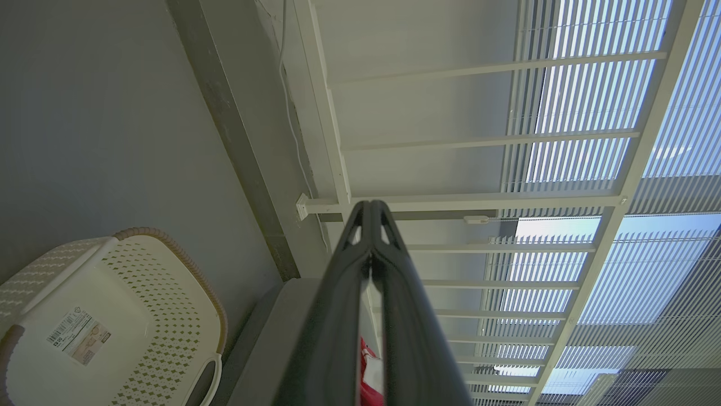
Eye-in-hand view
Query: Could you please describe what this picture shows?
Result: A dark gripper points into a dim room with a perforated cream basket on a grey surface at the lower left, and a pale frame and windows with slatted blinds on the right.
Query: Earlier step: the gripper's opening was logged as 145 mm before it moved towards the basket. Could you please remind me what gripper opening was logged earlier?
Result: 145 mm
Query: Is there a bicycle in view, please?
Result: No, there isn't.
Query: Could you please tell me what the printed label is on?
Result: The printed label is on the inside of the cream basket.
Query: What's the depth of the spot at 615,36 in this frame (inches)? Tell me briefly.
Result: 27.1 inches.
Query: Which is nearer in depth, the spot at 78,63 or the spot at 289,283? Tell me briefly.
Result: The nearer one is the spot at 78,63.
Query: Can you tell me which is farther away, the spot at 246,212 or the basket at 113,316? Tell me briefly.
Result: That's the spot at 246,212.
